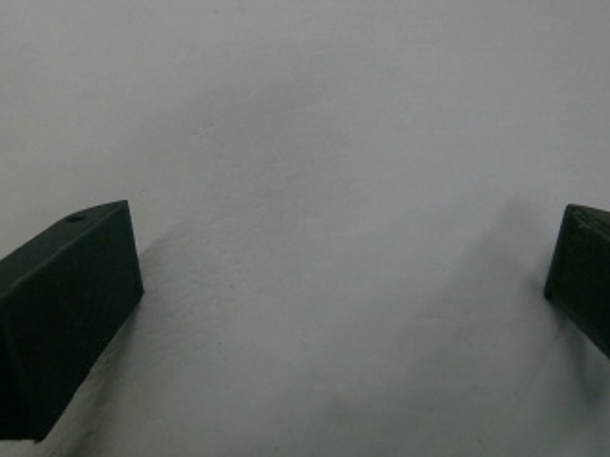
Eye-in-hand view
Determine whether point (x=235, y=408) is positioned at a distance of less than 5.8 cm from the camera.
No.
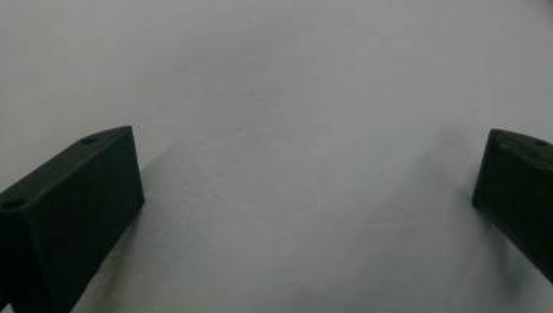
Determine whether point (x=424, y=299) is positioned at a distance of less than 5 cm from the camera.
No.
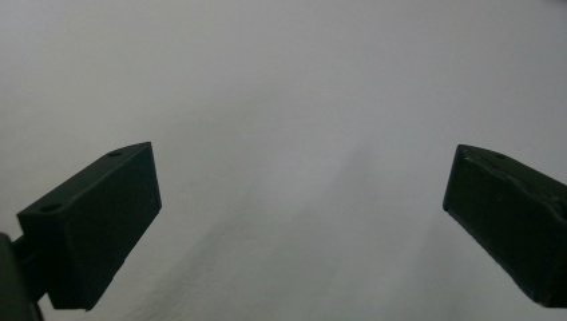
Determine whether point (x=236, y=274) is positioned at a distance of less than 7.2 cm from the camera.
No.
